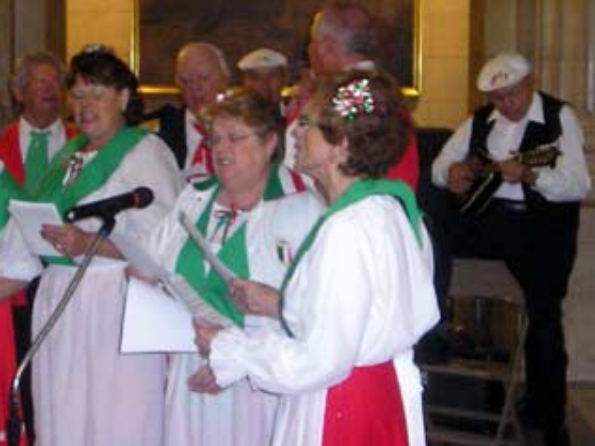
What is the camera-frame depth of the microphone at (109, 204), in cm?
406.6
